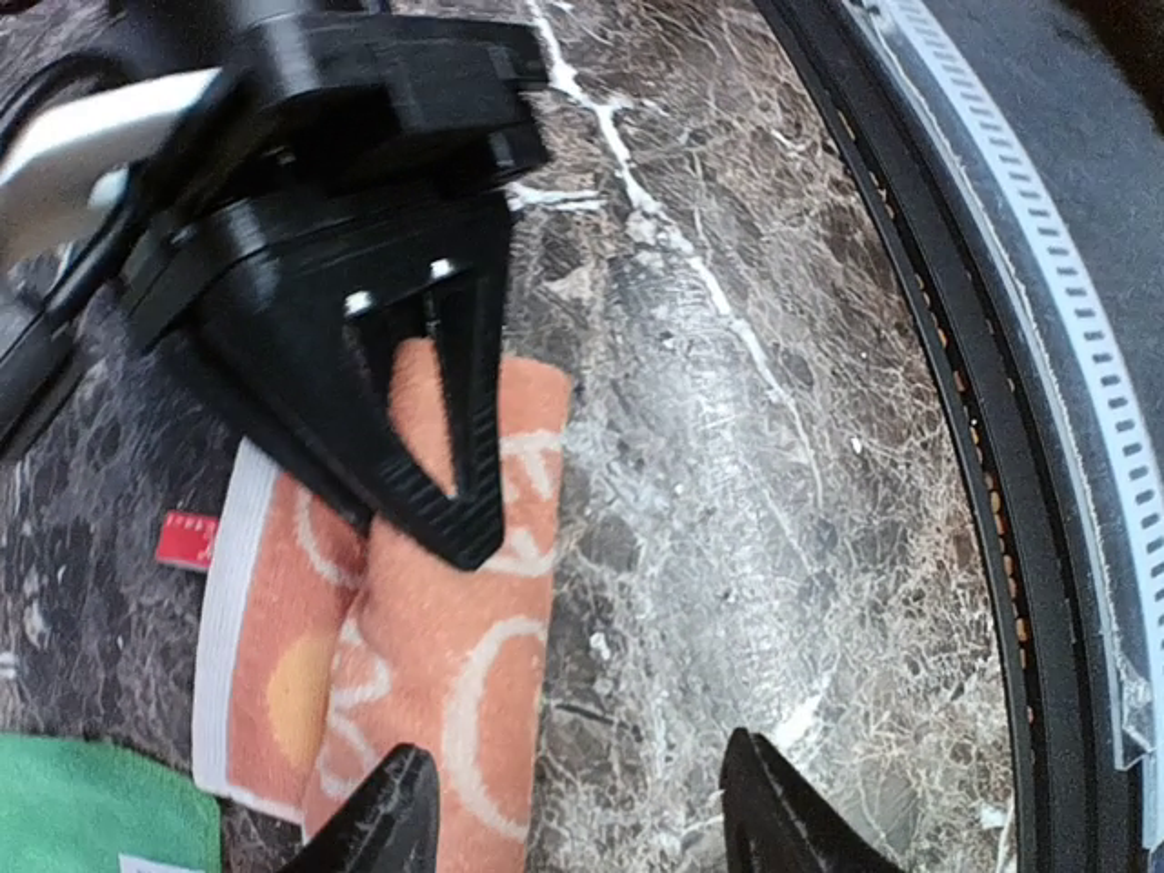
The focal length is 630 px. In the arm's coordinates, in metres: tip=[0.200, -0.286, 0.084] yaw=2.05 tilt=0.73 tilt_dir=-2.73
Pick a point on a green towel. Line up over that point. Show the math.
Green towel: at (86, 808)
Where the gripper would land: (563, 714)
Error right in the image ~ -0.155 m
Error up in the image ~ -0.047 m
Image right, in the arm's axes = (cos(yaw), sin(yaw)) = (cos(2.05), sin(2.05)) = (-0.461, 0.887)
Image up, in the arm's axes = (-sin(yaw), cos(yaw)) = (-0.887, -0.461)
Move = error right * image right + error up * image up = -0.155 * (-0.461, 0.887) + (-0.047) * (-0.887, -0.461) = (0.113, -0.116) m
Target = tip + move = (0.200, -0.286) + (0.113, -0.116) = (0.313, -0.402) m
Length of the move = sqrt(0.113**2 + (-0.116)**2) = 0.162 m
Already lined up (within 0.02 m)? 0.162 >= 0.02, so no
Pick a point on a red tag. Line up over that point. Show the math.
Red tag: at (188, 535)
Where the gripper would land: (563, 714)
Error right in the image ~ -0.113 m
Error up in the image ~ 0.046 m
Image right, in the arm's axes = (cos(yaw), sin(yaw)) = (cos(2.05), sin(2.05)) = (-0.461, 0.887)
Image up, in the arm's axes = (-sin(yaw), cos(yaw)) = (-0.887, -0.461)
Move = error right * image right + error up * image up = -0.113 * (-0.461, 0.887) + 0.046 * (-0.887, -0.461) = (0.011, -0.121) m
Target = tip + move = (0.200, -0.286) + (0.011, -0.121) = (0.211, -0.407) m
Length of the move = sqrt(0.011**2 + (-0.121)**2) = 0.121 m
Already lined up (within 0.02 m)? 0.121 >= 0.02, so no
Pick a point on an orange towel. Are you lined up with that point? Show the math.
Orange towel: at (353, 653)
Where the gripper would land: (563, 714)
Error right in the image ~ -0.046 m
Error up in the image ~ 0.017 m
Image right, in the arm's axes = (cos(yaw), sin(yaw)) = (cos(2.05), sin(2.05)) = (-0.461, 0.887)
Image up, in the arm's axes = (-sin(yaw), cos(yaw)) = (-0.887, -0.461)
Move = error right * image right + error up * image up = -0.046 * (-0.461, 0.887) + 0.017 * (-0.887, -0.461) = (0.006, -0.049) m
Target = tip + move = (0.200, -0.286) + (0.006, -0.049) = (0.206, -0.335) m
Length of the move = sqrt(0.006**2 + (-0.049)**2) = 0.049 m
Lined up (within 0.02 m)? 0.049 >= 0.02, so no
